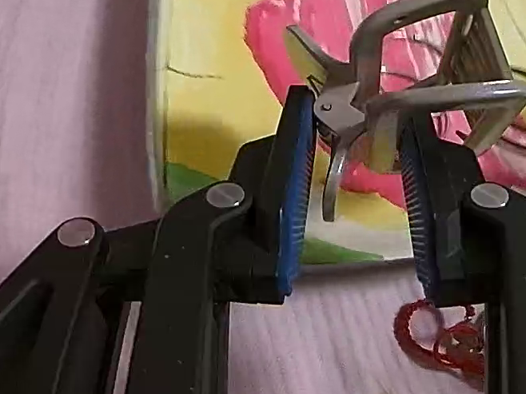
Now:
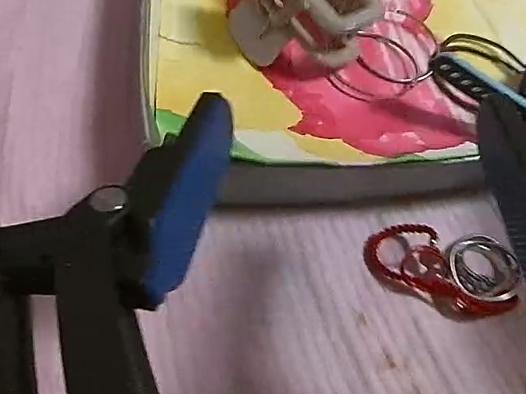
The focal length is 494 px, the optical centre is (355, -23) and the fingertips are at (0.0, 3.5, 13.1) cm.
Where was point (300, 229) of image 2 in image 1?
[329, 299]
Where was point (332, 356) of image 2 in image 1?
out of view
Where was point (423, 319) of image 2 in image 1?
[451, 393]
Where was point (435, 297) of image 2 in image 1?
[465, 372]
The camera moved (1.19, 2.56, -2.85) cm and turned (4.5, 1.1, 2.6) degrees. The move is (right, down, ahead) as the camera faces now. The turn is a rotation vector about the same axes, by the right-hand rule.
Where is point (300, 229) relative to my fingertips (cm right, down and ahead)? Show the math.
Same point in image 1: (329, 299)
Lens distortion: too large to triangulate
Depth ≈ 15.0 cm
Right of the camera ≈ -1.8 cm
Down from the camera ≈ 8.5 cm
Offset = (right, down, depth) - fingertips = (-1.8, 8.5, 15.0) - (0.0, 3.5, 13.1) = (-1.8, 5.0, 1.9) cm
Would closing now pinch that exact spot? no
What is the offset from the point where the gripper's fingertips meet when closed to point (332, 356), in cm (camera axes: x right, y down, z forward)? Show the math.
Same point in image 1: out of view, so can't triangulate
Depth ≈ 11.1 cm
Right of the camera ≈ -0.7 cm
Down from the camera ≈ 10.9 cm
Offset = (right, down, depth) - fingertips = (-0.7, 10.9, 11.1) - (0.0, 3.5, 13.1) = (-0.7, 7.4, -2.0) cm
Would closing now pinch that exact spot? no
